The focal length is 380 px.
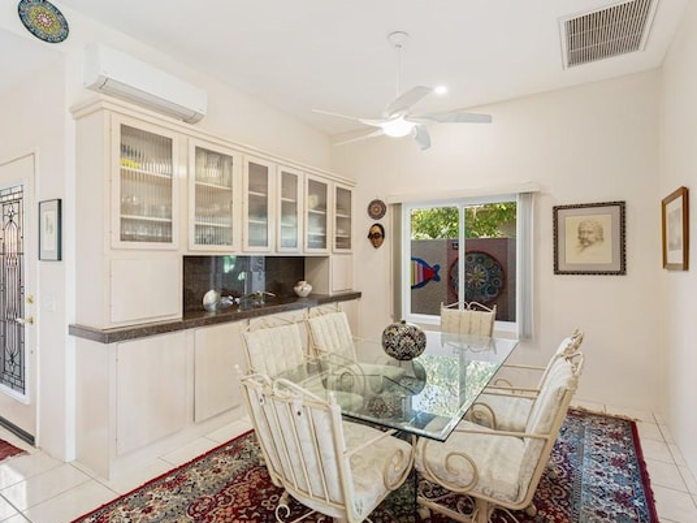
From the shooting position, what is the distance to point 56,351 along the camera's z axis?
2648mm

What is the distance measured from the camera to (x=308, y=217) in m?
4.19

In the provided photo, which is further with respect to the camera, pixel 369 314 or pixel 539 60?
pixel 369 314

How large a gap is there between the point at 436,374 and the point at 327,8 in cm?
243

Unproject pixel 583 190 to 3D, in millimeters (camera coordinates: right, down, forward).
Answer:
(2174, -657, 3498)

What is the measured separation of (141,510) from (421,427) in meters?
1.60

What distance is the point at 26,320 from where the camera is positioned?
288cm

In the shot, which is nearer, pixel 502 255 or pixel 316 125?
pixel 502 255

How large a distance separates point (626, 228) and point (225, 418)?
3787 mm

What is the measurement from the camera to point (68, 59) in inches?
100

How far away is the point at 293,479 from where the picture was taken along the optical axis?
1.60 metres

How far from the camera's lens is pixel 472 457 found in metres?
1.78

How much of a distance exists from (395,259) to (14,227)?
11.6 feet

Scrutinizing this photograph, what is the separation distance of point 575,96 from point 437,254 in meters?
2.00

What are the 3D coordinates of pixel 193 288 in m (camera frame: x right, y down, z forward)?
(-1.38, 0.24, 3.41)

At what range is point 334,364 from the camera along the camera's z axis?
2.54 metres

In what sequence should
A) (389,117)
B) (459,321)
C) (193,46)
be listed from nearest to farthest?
(389,117), (193,46), (459,321)

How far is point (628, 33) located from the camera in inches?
105

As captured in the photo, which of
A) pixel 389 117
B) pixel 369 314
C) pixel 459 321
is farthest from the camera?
pixel 369 314

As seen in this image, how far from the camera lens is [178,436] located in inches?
110

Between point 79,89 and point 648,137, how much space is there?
4.43 meters

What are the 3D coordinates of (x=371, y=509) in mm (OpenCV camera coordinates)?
(92, 992, 1544)

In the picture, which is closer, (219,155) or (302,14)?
(302,14)
